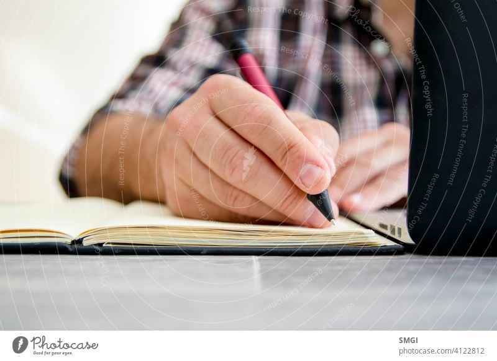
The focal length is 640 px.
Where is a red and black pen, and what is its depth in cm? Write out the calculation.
Location: (267, 89)
Edge pixels: (235, 37), (334, 223)
Size in the image = √((334 - 235)² + (223 - 37)²) = 211 px
True size ≈ 12.5 cm
Distance from the camera = focal length × true size / size in the image = 640 × 12.5 / 211 = 37.9 cm
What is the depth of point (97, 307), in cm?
26.8
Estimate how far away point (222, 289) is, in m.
0.282
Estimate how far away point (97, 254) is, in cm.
31.0
